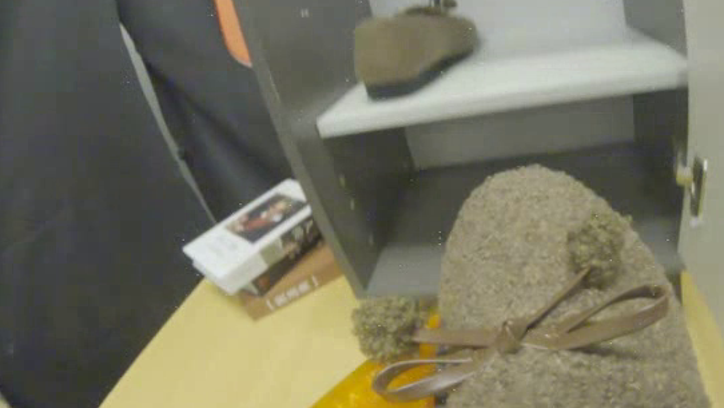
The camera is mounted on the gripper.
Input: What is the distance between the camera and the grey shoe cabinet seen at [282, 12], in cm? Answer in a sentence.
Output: Relative to the camera, the grey shoe cabinet seen at [282, 12] sits at a depth of 37.1 cm.
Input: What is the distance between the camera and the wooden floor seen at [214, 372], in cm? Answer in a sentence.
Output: Relative to the camera, the wooden floor seen at [214, 372] sits at a depth of 59.4 cm.
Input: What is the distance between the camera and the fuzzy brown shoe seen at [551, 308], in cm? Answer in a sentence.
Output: Relative to the camera, the fuzzy brown shoe seen at [551, 308] sits at a depth of 10.9 cm.
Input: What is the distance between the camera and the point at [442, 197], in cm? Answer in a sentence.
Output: Relative to the camera, the point at [442, 197] sits at a depth of 62.3 cm.
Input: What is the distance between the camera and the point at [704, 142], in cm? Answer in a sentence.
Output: Relative to the camera, the point at [704, 142] sits at a depth of 26.3 cm.
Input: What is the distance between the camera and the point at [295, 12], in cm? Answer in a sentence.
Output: Relative to the camera, the point at [295, 12] sits at a depth of 39.1 cm.
